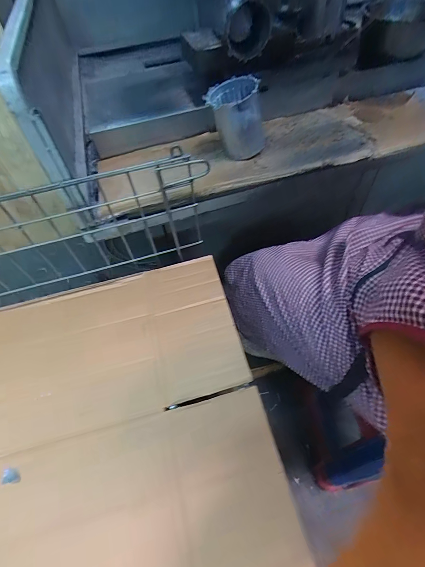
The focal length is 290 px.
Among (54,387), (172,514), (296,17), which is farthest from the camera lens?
(296,17)

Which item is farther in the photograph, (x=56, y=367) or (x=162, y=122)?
(x=162, y=122)

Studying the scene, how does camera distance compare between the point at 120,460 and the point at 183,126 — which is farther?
the point at 183,126

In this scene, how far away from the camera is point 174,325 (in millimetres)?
562

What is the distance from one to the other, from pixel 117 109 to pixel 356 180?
646 mm

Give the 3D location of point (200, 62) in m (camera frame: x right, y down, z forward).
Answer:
(-0.024, -0.431, 0.570)

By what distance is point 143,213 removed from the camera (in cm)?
54.2

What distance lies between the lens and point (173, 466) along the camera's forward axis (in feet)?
1.427

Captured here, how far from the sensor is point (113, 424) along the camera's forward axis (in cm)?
47.7

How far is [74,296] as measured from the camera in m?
0.610

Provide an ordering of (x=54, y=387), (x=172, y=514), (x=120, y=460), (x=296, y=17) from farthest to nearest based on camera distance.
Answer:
(x=296, y=17) > (x=54, y=387) > (x=120, y=460) > (x=172, y=514)

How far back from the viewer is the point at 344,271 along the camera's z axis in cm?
52.1

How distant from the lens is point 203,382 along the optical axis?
0.500m

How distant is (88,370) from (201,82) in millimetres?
609

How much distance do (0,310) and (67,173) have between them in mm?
339

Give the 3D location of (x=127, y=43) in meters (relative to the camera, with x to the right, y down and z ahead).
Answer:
(-0.294, -0.833, 1.014)

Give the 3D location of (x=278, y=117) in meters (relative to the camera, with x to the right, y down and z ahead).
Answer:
(0.143, -0.360, 0.635)

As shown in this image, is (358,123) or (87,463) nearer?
(87,463)

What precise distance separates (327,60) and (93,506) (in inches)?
34.95

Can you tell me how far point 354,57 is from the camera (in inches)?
23.74

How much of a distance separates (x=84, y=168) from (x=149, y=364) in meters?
0.462

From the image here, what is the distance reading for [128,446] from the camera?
0.458 metres

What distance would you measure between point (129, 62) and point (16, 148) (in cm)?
61.5
